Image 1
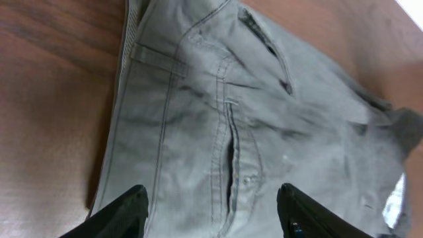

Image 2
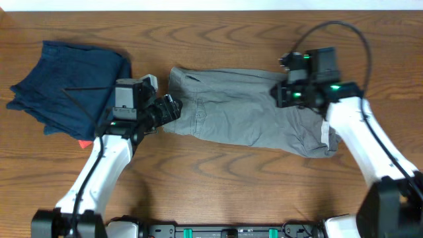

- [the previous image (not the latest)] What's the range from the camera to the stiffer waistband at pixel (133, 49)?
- about 17.4 centimeters
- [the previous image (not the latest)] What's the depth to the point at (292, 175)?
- about 27.3 centimeters
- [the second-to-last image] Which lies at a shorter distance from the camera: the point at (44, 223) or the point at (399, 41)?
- the point at (44, 223)
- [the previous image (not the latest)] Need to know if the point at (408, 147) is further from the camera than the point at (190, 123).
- yes
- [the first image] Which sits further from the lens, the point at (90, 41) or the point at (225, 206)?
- the point at (225, 206)
